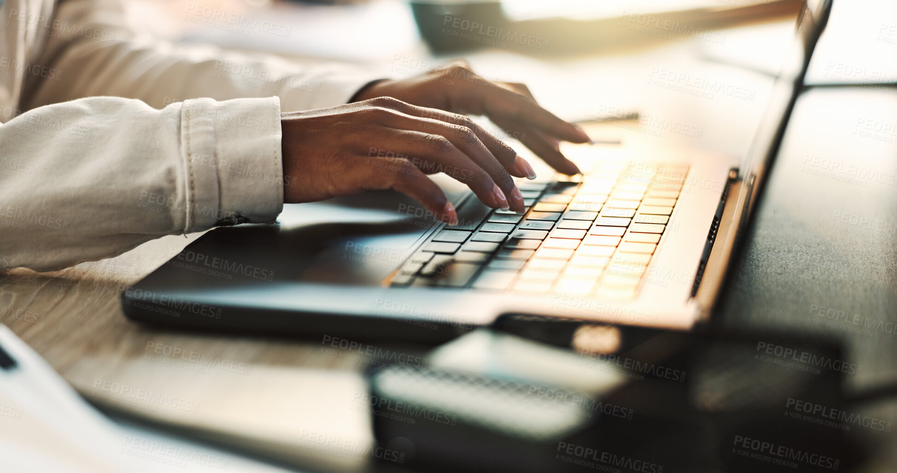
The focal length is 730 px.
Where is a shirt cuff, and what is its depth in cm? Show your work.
Location: (231, 161)
Opposite edges: (230, 223), (235, 99)
Apparent size = √((235 − 230)² + (223 − 99)²) = 124 px
Real size ≈ 7.6 cm
Depth = focal length × real size / apparent size = 730 × 7.6 / 124 = 44.7 cm
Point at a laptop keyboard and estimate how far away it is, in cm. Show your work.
Location: (556, 237)
Opposite edges: (389, 277), (675, 205)
Apparent size = √((675 − 389)² + (277 − 205)²) = 295 px
Real size ≈ 17.8 cm
Depth = focal length × real size / apparent size = 730 × 17.8 / 295 = 44.0 cm
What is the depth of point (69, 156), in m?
0.440
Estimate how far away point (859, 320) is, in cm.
37.4
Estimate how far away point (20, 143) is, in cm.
44.7
